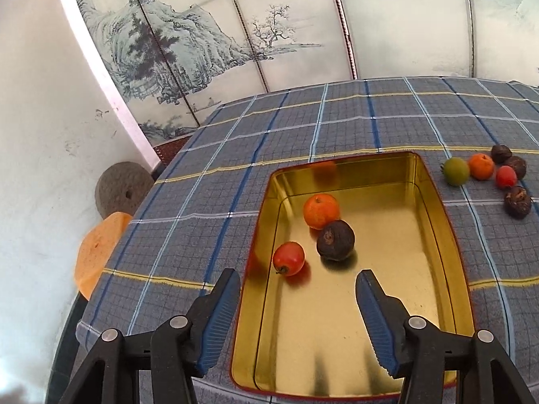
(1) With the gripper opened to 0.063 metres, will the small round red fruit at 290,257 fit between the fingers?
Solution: yes
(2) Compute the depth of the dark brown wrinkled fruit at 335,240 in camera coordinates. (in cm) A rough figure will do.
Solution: 23 centimetres
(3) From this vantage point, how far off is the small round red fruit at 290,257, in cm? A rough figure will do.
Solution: 23 centimetres
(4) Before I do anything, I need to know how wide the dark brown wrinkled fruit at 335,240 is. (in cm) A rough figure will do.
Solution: 4 centimetres
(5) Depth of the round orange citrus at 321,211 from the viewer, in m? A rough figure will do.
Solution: 0.26 metres
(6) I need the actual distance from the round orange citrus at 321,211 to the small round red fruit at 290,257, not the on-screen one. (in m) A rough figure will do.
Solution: 0.06 metres
